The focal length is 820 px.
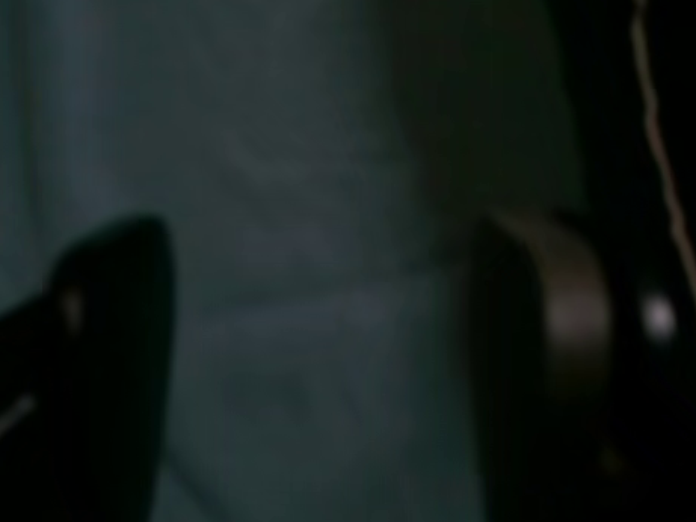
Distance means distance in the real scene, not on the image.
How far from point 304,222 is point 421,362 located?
63mm

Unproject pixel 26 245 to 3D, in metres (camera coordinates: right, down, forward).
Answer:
(-0.125, -0.005, 0.321)

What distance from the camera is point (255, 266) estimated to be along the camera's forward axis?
274mm

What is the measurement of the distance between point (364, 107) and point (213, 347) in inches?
3.65

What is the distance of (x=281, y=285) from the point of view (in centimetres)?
26.8

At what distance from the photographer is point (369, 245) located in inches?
10.17

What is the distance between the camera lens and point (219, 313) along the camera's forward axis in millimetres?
276

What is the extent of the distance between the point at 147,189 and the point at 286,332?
0.082m

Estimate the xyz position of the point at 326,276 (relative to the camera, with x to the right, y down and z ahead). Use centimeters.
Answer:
(-0.7, 0.6, 26.2)

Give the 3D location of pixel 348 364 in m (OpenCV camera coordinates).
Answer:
(0.000, 0.032, 0.252)

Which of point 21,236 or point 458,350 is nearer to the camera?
point 458,350

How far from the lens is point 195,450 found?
0.267 m

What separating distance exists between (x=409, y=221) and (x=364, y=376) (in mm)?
49

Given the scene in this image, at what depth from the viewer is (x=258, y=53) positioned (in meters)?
0.294

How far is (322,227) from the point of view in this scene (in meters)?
0.267

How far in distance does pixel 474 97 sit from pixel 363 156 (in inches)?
1.53

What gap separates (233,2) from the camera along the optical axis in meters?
0.305

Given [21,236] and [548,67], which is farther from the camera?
[21,236]

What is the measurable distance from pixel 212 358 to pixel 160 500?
0.166 ft

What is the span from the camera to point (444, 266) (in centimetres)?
24.5
